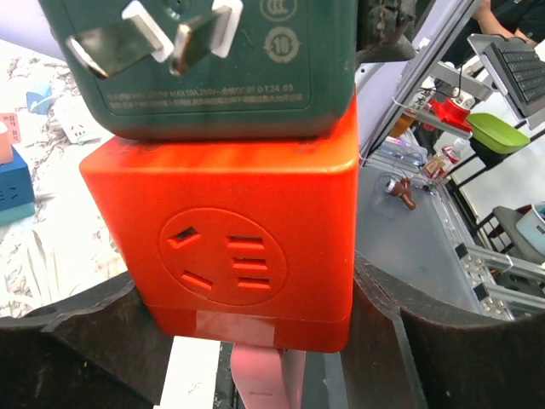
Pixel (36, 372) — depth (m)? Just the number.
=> 0.048
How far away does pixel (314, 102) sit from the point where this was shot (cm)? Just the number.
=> 6.1
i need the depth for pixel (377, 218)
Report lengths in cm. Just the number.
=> 75.9
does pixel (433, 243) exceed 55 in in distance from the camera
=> no
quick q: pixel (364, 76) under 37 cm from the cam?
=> no
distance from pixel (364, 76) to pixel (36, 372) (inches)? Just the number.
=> 20.0
